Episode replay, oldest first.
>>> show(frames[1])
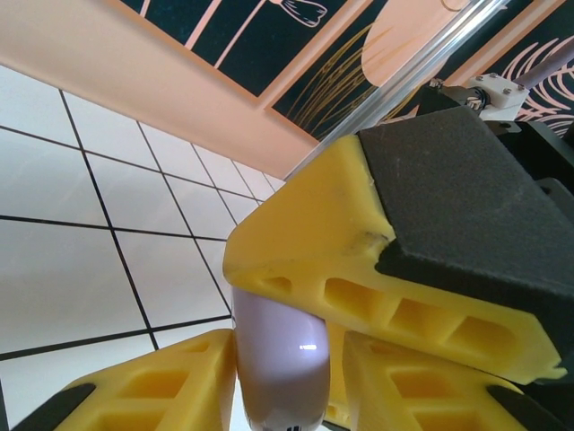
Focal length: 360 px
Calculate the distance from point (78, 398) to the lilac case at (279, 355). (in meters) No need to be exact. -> 0.04 meters
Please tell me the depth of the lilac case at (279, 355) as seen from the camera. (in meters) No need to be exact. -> 0.07 meters
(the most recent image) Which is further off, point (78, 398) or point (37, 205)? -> point (37, 205)
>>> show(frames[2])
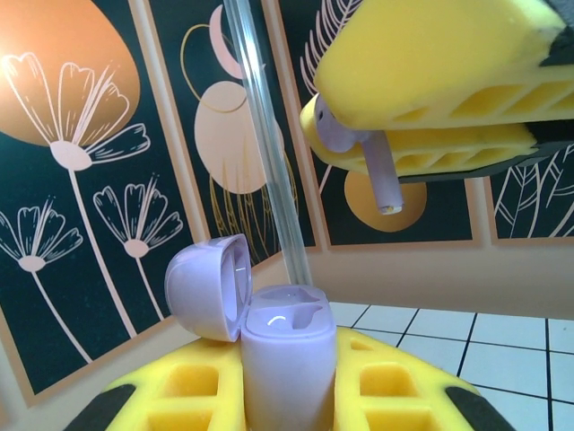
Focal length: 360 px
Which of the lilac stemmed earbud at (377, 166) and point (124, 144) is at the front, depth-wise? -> the lilac stemmed earbud at (377, 166)
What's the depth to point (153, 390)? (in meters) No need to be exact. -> 0.06 meters
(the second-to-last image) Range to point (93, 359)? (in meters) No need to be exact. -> 0.22 meters
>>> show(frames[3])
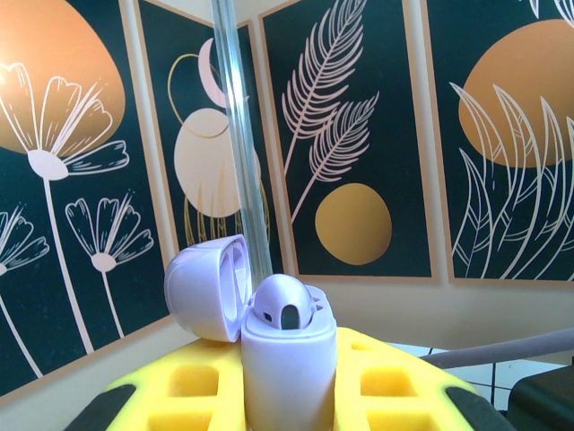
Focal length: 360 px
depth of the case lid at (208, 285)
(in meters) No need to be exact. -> 0.07 meters
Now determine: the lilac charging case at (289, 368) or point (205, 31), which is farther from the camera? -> point (205, 31)
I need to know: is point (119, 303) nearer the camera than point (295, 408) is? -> no
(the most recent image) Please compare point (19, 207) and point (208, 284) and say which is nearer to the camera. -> point (208, 284)
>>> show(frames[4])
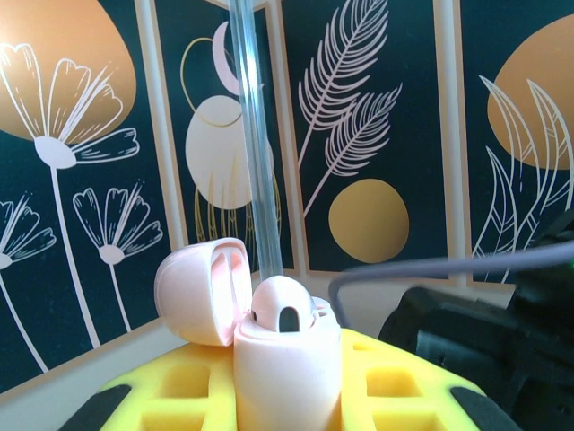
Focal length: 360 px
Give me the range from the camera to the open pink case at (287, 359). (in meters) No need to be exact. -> 0.06 meters
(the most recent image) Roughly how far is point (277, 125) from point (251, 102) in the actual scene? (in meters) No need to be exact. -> 0.08 meters
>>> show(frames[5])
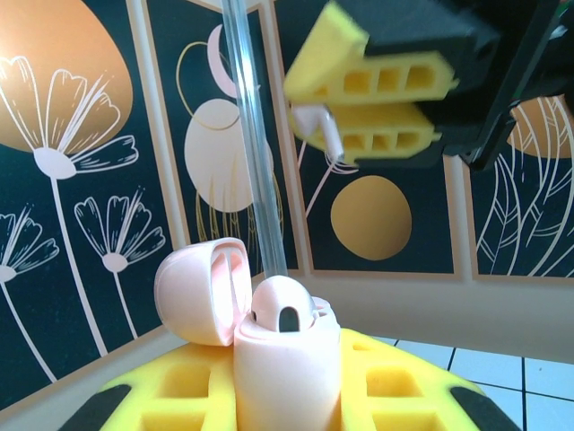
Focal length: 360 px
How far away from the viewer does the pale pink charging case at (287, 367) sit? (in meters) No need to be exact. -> 0.07 meters
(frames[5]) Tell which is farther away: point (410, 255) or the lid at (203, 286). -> point (410, 255)
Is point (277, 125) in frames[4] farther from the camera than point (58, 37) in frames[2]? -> yes
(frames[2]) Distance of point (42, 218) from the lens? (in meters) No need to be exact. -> 0.48 meters
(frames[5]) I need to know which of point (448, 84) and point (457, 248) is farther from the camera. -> point (457, 248)
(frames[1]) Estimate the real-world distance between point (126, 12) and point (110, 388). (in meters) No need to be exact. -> 0.45 meters
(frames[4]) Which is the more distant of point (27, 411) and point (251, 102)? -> point (251, 102)
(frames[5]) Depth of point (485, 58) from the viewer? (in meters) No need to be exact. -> 0.13 meters
